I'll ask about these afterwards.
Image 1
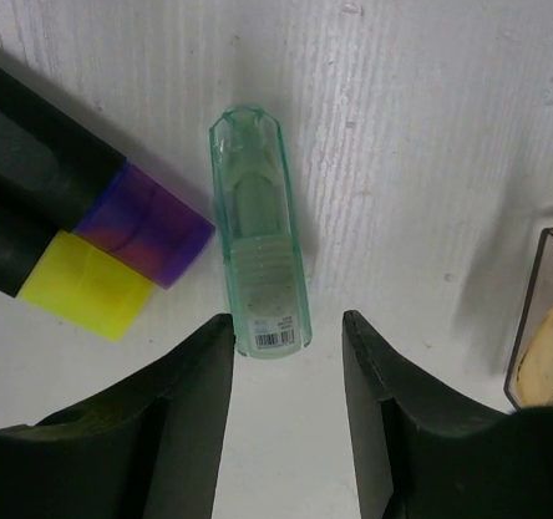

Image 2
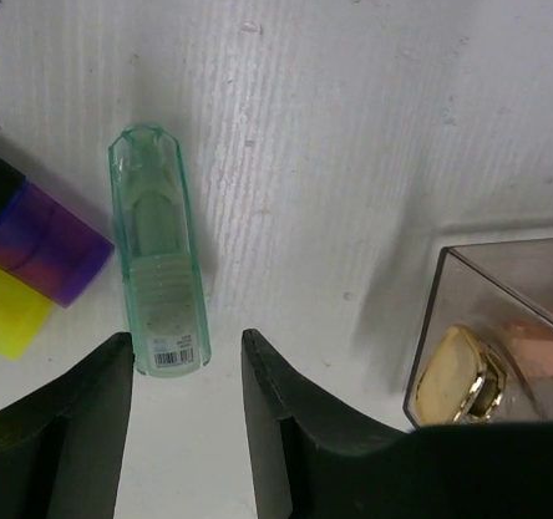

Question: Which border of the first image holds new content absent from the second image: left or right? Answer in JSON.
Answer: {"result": "left"}

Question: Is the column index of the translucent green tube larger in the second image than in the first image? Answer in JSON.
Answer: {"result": "no"}

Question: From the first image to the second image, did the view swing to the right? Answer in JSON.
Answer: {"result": "yes"}

